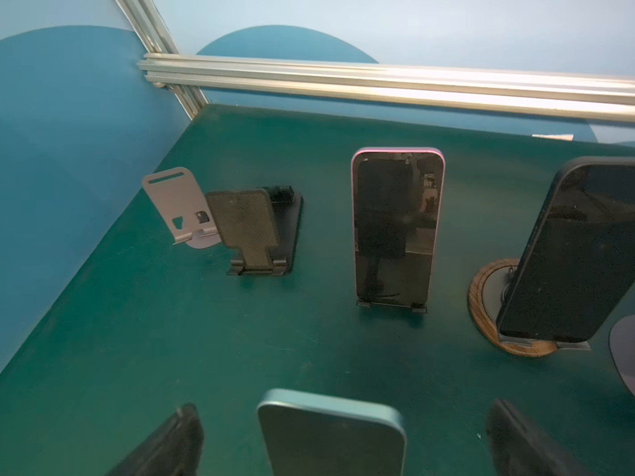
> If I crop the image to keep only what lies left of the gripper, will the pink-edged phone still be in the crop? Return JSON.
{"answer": "no"}
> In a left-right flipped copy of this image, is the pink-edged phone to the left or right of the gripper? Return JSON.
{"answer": "left"}
